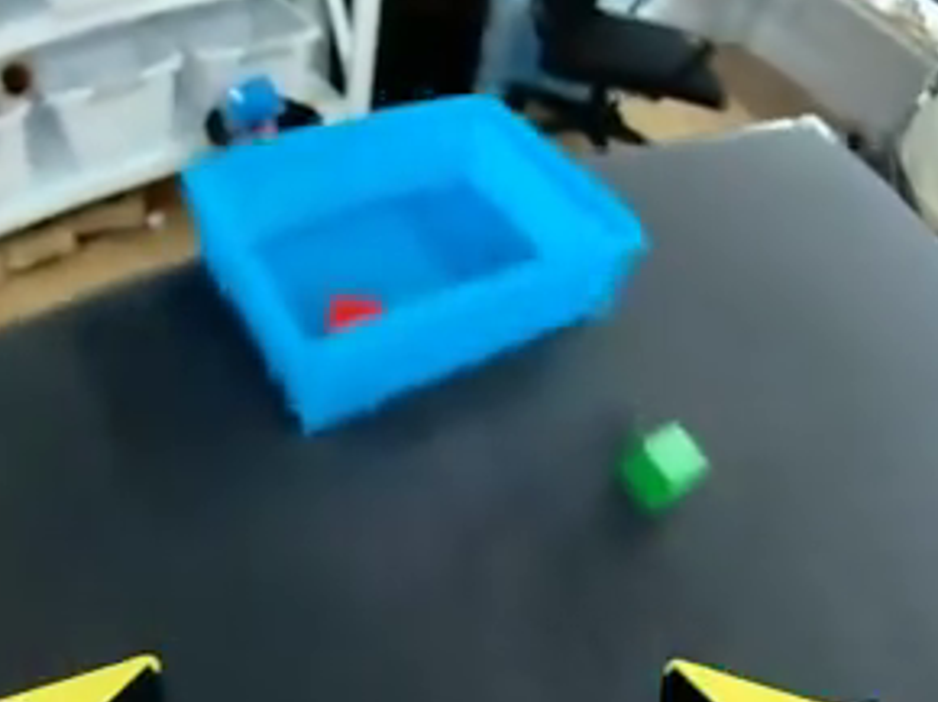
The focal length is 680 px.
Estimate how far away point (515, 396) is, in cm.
39.0
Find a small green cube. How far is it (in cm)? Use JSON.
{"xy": [664, 467], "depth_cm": 33.9}
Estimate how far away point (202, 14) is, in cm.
135.5
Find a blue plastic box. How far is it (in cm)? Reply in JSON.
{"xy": [441, 211], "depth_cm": 47.0}
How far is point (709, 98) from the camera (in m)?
1.375
